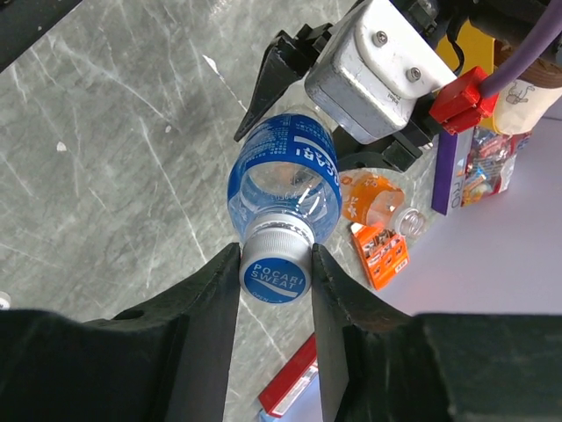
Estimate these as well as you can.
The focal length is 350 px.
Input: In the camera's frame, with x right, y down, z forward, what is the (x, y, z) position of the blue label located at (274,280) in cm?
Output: -0.5, 2.8, 13.7
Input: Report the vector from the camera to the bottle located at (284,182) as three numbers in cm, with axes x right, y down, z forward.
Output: -0.2, -1.3, 16.4
